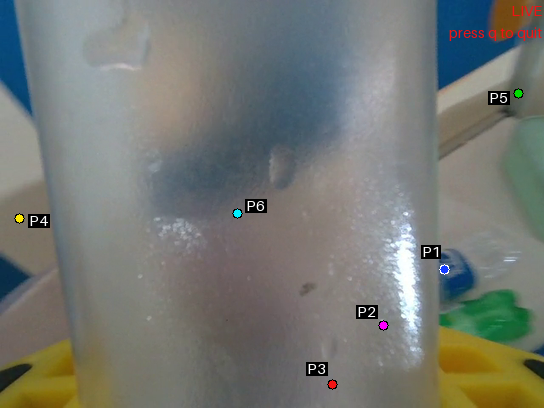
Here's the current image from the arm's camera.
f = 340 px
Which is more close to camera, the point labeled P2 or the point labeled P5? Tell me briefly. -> The point labeled P2 is closest.
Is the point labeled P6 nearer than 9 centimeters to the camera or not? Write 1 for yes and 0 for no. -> 1
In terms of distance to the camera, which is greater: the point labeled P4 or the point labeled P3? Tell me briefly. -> The point labeled P4 is further.
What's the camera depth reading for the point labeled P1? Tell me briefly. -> It's 45.0 centimeters away.
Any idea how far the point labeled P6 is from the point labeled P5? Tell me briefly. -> Around 88.2 centimeters, point to point.
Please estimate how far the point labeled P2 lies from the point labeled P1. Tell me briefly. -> I'd say 45.0 centimeters.
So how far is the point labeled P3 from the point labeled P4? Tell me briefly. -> Best guess: 43.2 centimeters.
